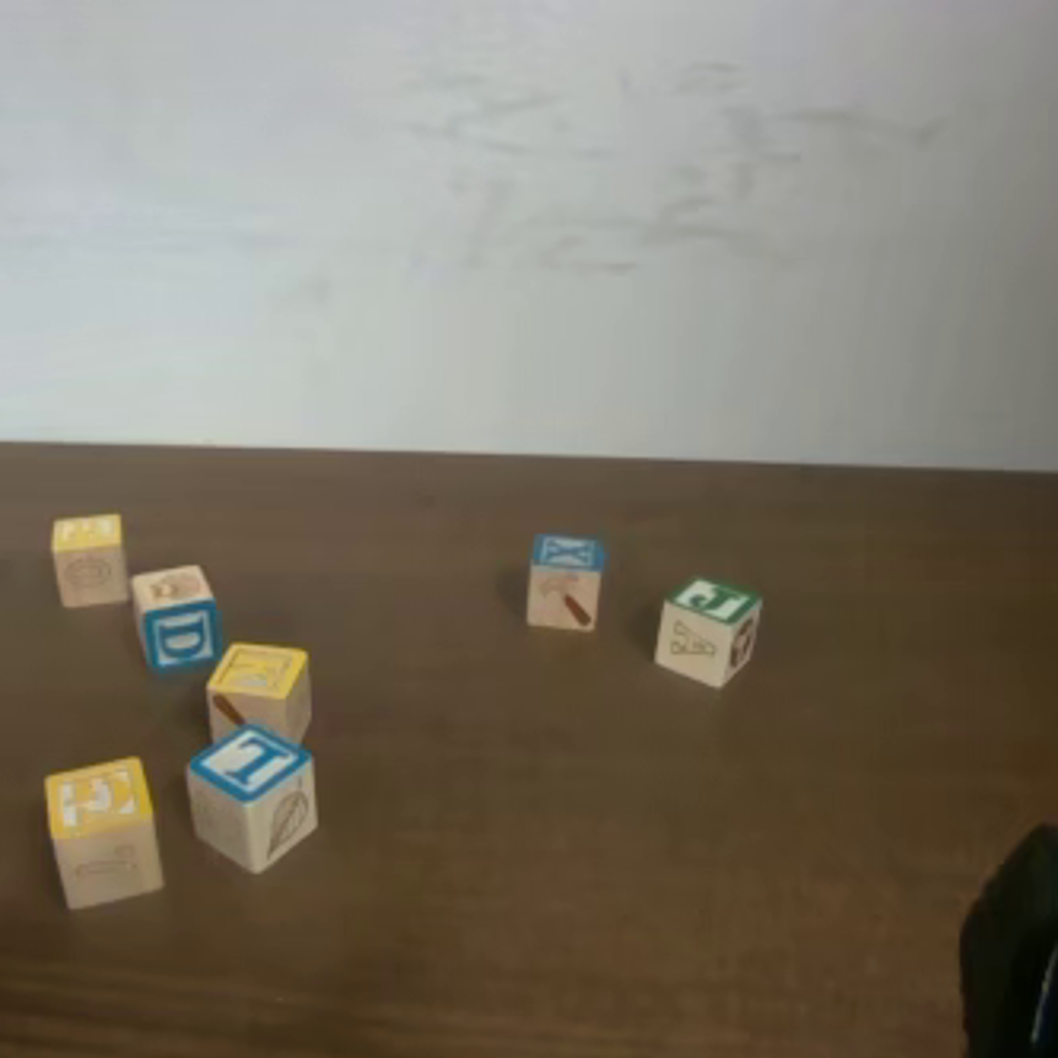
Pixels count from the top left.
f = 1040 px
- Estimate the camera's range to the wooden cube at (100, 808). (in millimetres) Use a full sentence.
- The wooden cube at (100, 808) appears at a camera distance of 320 millimetres.
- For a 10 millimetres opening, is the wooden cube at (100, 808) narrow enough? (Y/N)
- N
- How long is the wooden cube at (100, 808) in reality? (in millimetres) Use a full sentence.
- Based on the photo, the length of the wooden cube at (100, 808) is estimated at 43 millimetres.
